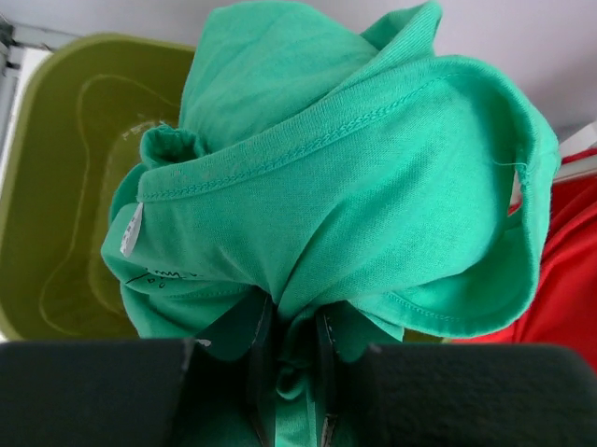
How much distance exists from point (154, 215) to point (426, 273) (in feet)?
0.269

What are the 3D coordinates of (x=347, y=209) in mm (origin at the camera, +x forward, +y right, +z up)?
(97, 13, 4)

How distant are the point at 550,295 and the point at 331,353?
1.656 ft

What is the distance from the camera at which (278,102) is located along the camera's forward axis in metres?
0.108

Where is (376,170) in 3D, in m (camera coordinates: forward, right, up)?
(0.097, 0.021, 0.014)

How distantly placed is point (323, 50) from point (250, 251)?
0.068m

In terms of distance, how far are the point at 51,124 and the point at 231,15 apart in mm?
271

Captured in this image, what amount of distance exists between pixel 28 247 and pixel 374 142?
33.4 centimetres

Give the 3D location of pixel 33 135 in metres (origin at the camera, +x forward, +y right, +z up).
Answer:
(0.302, -0.219, 0.072)

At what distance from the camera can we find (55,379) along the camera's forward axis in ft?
0.105

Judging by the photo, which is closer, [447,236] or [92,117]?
[447,236]

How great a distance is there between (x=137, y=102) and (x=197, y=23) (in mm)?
122

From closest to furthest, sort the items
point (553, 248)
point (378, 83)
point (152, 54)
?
point (378, 83) < point (152, 54) < point (553, 248)

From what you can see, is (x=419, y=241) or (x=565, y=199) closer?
(x=419, y=241)

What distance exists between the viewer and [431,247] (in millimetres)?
102

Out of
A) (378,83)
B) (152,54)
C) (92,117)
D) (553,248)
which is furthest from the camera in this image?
(553,248)

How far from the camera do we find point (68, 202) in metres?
0.370

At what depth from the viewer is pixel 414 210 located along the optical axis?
0.328 ft

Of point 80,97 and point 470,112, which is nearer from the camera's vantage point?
point 470,112

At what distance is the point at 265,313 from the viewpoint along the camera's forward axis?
0.305ft

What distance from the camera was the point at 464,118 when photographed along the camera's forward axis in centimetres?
10.1

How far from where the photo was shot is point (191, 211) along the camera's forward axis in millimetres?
105

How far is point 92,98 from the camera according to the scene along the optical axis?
1.185ft
